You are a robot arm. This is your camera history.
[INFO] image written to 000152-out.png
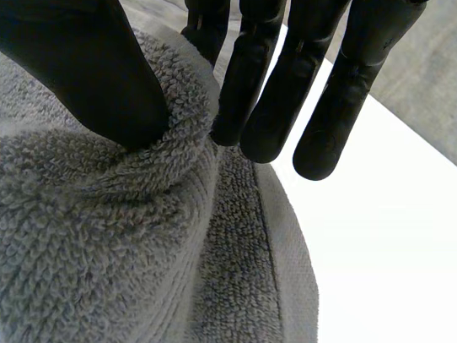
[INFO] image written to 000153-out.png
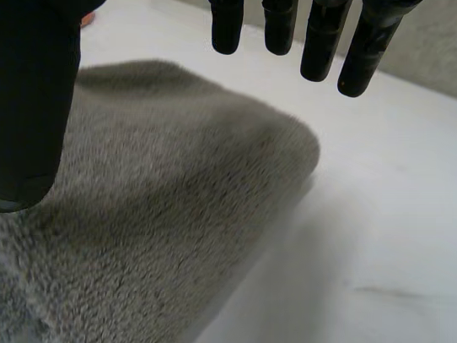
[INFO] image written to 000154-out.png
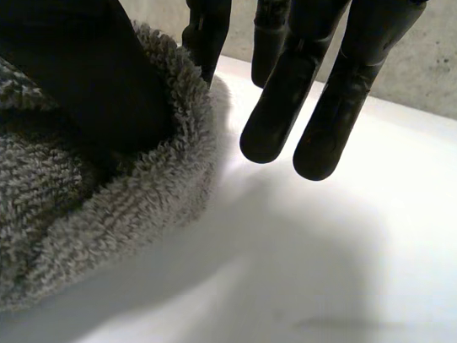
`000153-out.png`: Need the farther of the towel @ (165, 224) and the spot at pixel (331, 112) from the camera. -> The spot at pixel (331, 112)
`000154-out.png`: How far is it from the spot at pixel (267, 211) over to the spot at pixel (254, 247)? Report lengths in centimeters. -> Roughly 3.3 centimeters
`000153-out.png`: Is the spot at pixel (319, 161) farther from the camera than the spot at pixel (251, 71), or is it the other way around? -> The spot at pixel (251, 71)
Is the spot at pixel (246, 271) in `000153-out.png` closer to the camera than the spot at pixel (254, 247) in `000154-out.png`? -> No
